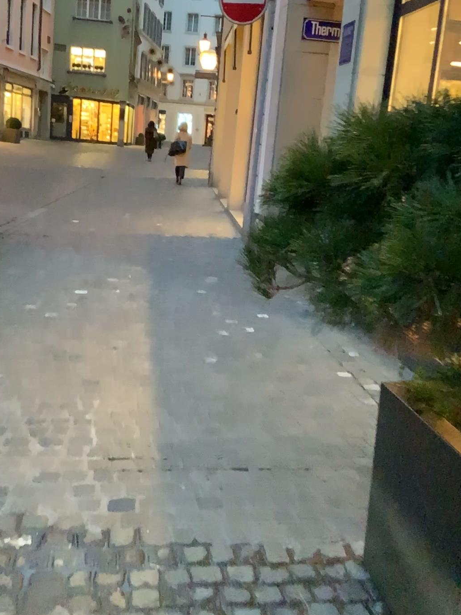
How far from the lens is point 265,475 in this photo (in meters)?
2.80

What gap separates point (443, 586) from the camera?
1737 mm

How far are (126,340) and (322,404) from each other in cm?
140

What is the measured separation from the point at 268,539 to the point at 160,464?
24.2 inches

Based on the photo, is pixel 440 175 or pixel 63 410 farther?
pixel 63 410

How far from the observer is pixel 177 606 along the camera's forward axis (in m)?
2.02

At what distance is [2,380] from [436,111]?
2.70 m

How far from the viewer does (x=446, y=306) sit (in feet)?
4.61

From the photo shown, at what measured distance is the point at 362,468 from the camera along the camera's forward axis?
2888 mm

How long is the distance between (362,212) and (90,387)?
88.9 inches

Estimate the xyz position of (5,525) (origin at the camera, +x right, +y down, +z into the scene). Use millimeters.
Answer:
(-725, 701, 2321)

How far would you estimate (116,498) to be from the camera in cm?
254

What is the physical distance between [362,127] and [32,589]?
154 cm

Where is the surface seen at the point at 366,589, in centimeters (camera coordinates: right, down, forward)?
(40, 82, 215)

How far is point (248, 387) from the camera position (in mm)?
3758

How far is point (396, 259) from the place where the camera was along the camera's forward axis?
4.67 feet

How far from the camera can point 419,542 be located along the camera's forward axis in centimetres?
186

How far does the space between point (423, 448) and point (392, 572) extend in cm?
46

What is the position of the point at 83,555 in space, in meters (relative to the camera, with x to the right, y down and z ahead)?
(-0.45, 0.75, 2.20)
